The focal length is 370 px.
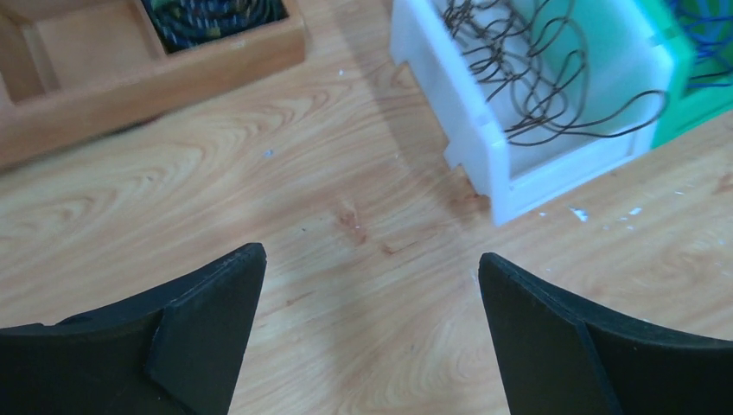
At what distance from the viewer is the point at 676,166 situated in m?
0.281

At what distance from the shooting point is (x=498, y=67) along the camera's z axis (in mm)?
248

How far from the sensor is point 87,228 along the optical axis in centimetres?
26.2

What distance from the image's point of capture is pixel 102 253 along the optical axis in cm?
25.9

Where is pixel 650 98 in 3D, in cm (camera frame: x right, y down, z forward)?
(16.8, -6.8, 22.3)

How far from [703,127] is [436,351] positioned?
10.61 inches

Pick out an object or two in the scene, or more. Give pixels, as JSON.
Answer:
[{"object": "brown cables", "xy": [519, 69]}]

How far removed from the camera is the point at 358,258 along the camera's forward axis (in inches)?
10.36

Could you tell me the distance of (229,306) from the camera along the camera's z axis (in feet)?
0.376

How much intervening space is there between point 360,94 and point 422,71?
0.049 metres

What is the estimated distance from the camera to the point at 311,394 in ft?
0.809

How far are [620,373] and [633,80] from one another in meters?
0.226

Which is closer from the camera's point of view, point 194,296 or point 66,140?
point 194,296

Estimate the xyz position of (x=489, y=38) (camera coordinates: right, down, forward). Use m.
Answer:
(0.084, -0.125, 0.268)

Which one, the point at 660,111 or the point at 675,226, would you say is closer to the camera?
the point at 660,111

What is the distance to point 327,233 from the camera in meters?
0.266

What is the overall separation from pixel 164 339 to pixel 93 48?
0.278m
